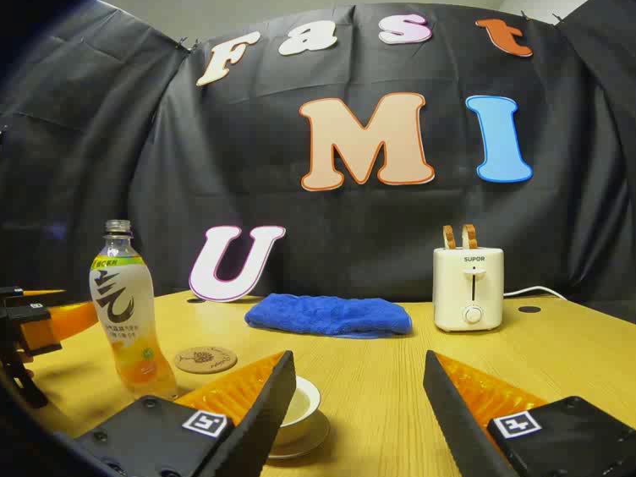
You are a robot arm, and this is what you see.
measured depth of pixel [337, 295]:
767 mm
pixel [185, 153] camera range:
924 mm
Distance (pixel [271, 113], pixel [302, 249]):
527 mm
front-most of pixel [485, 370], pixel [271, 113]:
pixel [485, 370]
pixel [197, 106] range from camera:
948 mm
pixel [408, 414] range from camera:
204 mm
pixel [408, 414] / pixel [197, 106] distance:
1270 mm
